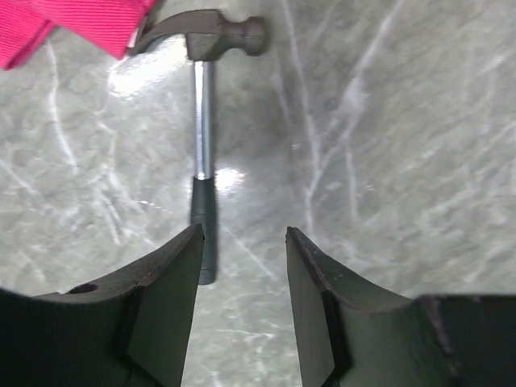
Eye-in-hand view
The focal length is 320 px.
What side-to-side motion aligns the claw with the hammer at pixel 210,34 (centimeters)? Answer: 1.7 cm left.
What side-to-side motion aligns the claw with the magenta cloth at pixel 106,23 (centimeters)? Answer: 6.3 cm left.
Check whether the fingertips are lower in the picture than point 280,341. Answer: No.
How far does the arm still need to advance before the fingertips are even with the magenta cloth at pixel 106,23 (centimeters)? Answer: About 6.7 cm.
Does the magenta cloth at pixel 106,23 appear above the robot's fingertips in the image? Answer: Yes.
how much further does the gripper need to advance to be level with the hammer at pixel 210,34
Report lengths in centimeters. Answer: About 7.3 cm.
